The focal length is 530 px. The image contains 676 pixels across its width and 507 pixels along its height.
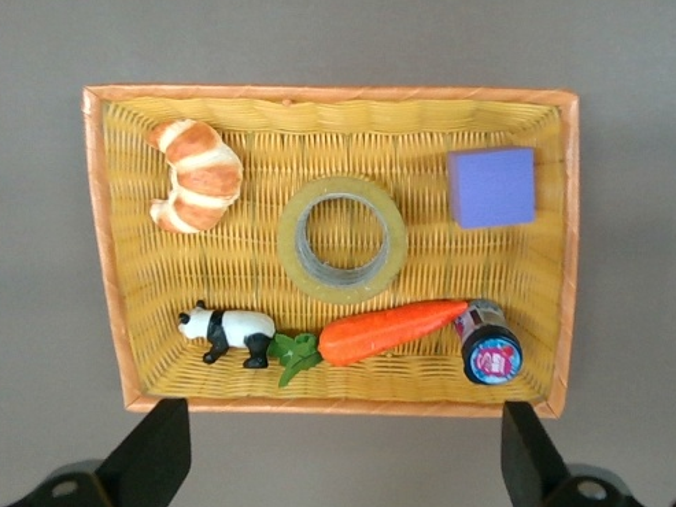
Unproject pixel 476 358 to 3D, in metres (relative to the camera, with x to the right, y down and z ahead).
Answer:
(0.114, 0.086, 0.433)

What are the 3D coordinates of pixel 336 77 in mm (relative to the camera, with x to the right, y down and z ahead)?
(-1, -158, 472)

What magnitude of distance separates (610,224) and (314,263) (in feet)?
0.93

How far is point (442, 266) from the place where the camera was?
1.648 ft

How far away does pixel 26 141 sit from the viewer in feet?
1.67

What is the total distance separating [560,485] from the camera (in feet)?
0.36

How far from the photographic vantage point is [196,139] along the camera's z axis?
450mm

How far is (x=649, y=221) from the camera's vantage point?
0.48 meters

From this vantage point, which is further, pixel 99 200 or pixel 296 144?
pixel 296 144

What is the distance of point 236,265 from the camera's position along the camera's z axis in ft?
1.70

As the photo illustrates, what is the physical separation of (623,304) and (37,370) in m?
0.59

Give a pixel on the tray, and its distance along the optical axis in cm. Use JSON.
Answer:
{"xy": [333, 95], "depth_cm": 41.8}

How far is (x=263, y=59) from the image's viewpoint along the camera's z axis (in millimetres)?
473

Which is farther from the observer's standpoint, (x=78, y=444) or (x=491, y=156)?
(x=78, y=444)

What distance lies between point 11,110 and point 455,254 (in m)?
0.43

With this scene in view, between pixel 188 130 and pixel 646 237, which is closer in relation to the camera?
pixel 188 130

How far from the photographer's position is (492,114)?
433 millimetres

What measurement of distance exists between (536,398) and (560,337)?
64mm
